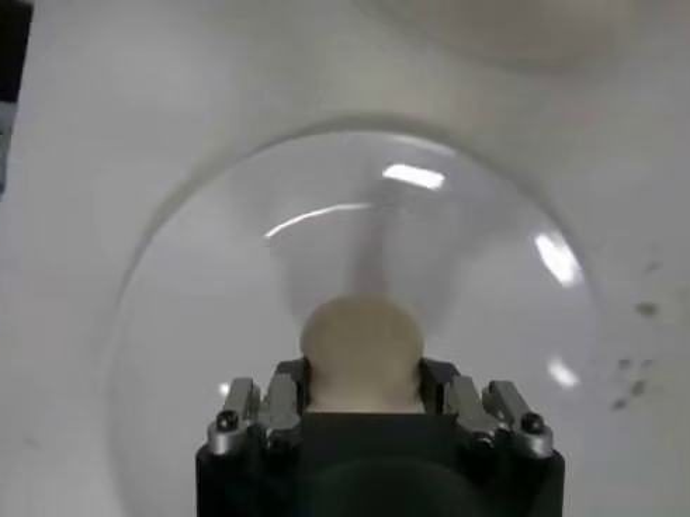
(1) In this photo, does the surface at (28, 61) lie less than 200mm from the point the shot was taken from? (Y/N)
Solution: N.
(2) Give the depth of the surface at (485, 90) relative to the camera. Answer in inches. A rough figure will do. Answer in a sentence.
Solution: The depth of the surface at (485, 90) is 13in.
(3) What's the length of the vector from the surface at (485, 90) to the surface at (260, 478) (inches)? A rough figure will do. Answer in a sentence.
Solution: The distance separating the surface at (485, 90) and the surface at (260, 478) is roughly 12in.
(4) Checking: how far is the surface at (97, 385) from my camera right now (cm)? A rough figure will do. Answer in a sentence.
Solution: Along the camera's viewing axis, the surface at (97, 385) is 29cm out.
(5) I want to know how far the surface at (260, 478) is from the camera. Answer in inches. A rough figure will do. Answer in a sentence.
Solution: The surface at (260, 478) has a depth from the camera of 5in.
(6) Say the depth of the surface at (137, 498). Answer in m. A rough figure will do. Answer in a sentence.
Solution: The surface at (137, 498) lies at roughly 0.28m from the camera.
